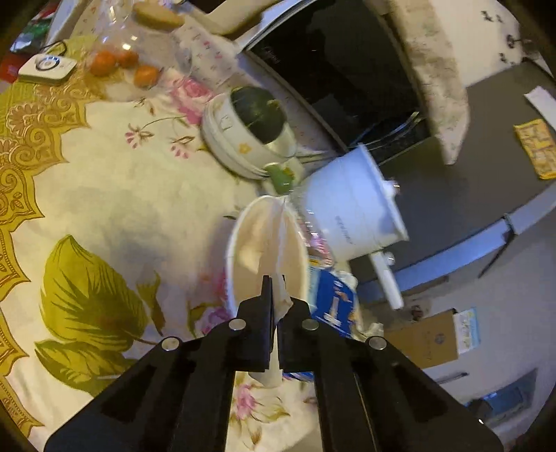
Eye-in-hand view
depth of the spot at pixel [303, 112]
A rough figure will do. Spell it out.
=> forty-three centimetres
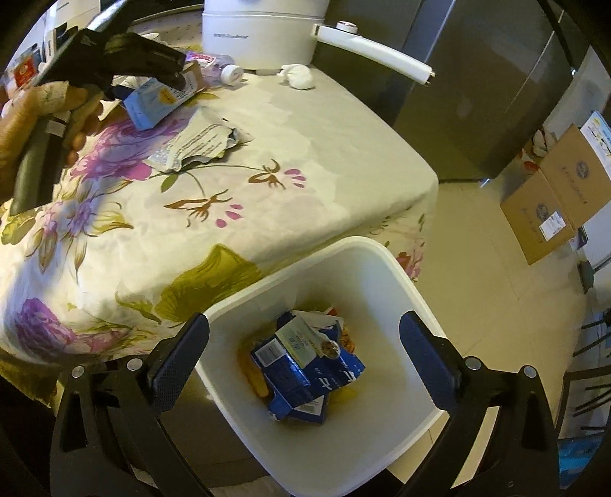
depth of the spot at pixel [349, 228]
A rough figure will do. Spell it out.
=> twenty-one centimetres
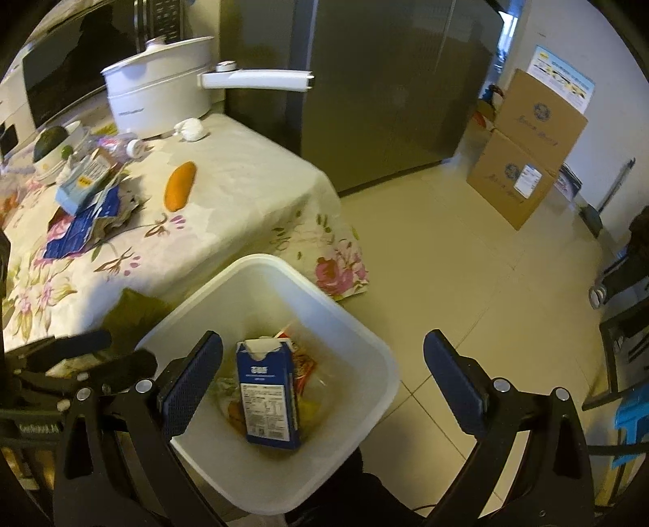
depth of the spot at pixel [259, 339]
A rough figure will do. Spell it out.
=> forty centimetres
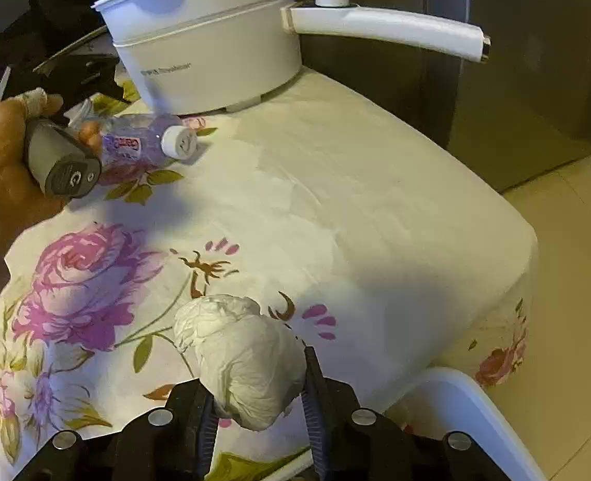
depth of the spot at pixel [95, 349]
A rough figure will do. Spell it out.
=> eighteen centimetres
